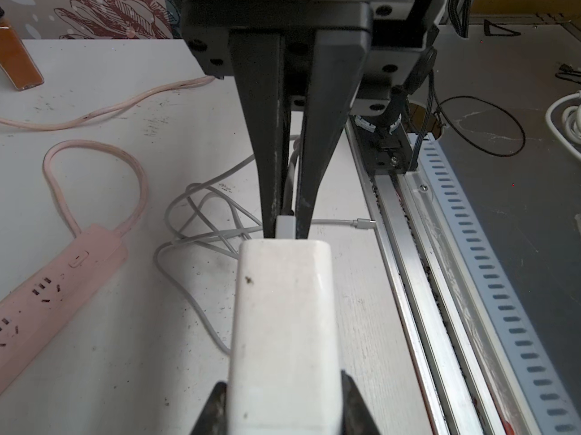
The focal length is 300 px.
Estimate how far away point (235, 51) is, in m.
0.11
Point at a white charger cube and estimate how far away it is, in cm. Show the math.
Pixel: (284, 395)
Opposite edges: (231, 352), (338, 354)
Span in pixels = √((338 − 231)² + (354 − 352)²) = 107 px
Physical span ≈ 2.8 cm
Distance from the camera = focal length × physical span ÷ span in pixels = 300 × 2.8 ÷ 107 = 7.9 cm
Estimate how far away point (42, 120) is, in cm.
44.7
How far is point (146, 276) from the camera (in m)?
0.32
